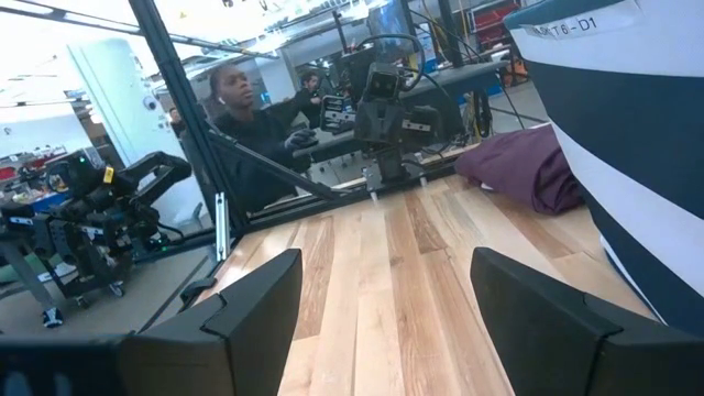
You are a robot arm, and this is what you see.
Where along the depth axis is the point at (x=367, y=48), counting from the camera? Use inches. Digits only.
23.5
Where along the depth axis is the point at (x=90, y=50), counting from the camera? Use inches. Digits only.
135.1
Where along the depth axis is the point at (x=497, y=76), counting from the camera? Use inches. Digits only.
48.8
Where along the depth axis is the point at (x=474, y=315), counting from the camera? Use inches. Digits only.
13.6
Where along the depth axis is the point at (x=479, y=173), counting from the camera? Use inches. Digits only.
22.9
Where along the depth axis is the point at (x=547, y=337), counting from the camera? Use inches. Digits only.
2.8
